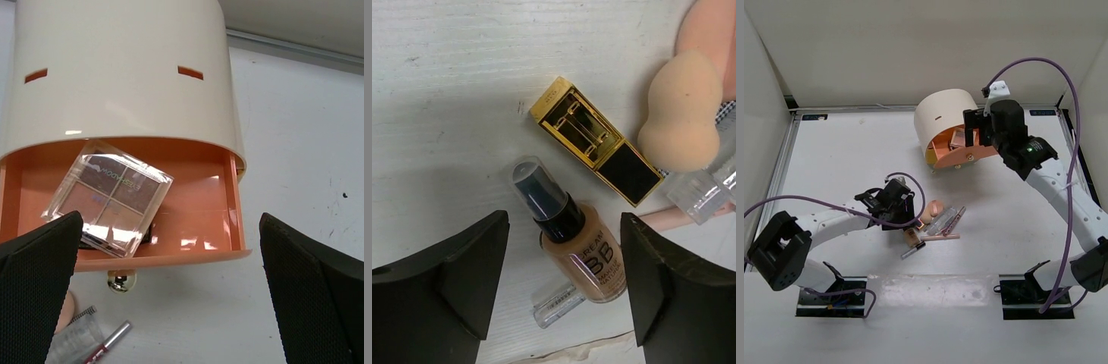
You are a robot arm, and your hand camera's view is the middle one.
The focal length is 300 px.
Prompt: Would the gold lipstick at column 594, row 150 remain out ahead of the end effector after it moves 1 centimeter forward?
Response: yes

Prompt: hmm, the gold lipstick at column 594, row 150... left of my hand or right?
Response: To center on the gold lipstick at column 594, row 150, the arm must translate right.

